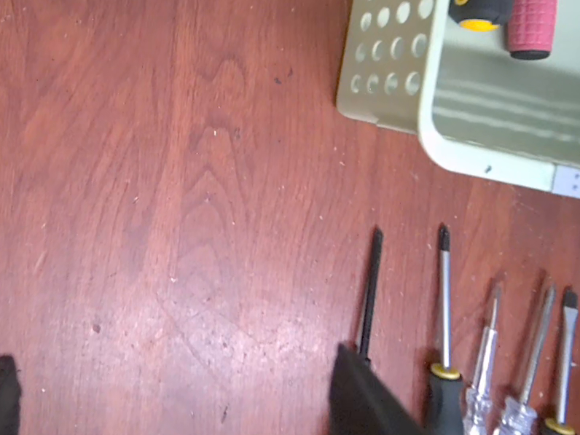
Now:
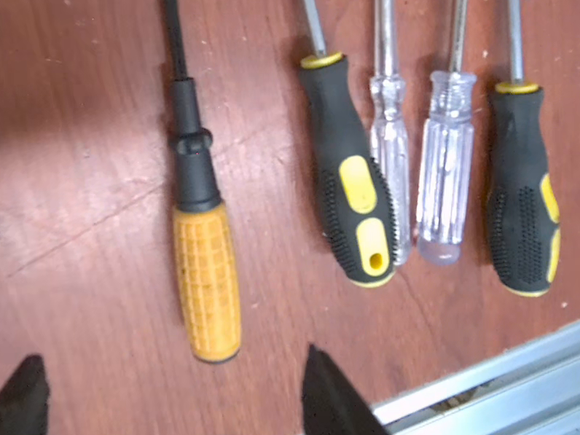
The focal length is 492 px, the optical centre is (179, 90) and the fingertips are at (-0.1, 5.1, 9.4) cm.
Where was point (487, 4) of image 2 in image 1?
[548, 362]
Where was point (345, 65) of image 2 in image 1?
[460, 381]
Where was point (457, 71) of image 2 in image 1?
[524, 405]
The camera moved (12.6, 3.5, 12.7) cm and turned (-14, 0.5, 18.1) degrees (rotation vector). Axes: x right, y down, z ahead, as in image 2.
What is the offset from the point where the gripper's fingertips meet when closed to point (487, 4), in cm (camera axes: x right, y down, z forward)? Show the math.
Same point in image 1: (548, 362)
Lens distortion: small, but non-square pixels can throw off triangulation
Depth ~ 19.8 cm
Right of the camera ~ 12.4 cm
Down from the camera ~ -3.3 cm
Offset = (right, down, depth) - fingertips = (12.4, -3.3, 19.8) - (-0.1, 5.1, 9.4) = (12.5, -8.4, 10.4) cm
Would the fingertips close on that exact spot? no
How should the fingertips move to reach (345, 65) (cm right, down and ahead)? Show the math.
Same point in image 1: (460, 381)
Lens distortion: small
With the camera's turn undone = (460, 381) rotated by (14, -0.5, -18.1) degrees = (483, 149)
Parallax in x = 483 - 345 = 138 px
Pixels from centre = 483 - 179 = 304 px
Depth = (focal length * move right - pixels from centre * move ahead) / parallax = (492 * 12.6 - 304 * 12.7) / 138 = (6199.2 - 3860.8) / 138 = 2338.4 / 138 = 16.9 cm
Right of the camera = (x - centre x) * depth / focal length = (345 - 179) * 16.9 / 492 = 5.7 cm
Down from the camera = (y - centre y) * depth / focal length = (65 - 90) * 16.9 / 492 = -0.9 cm
Offset = (right, down, depth) - fingertips = (5.7, -0.9, 16.9) - (-0.1, 5.1, 9.4) = (5.8, -6.0, 7.5) cm
Would the fingertips close on that exact spot? no
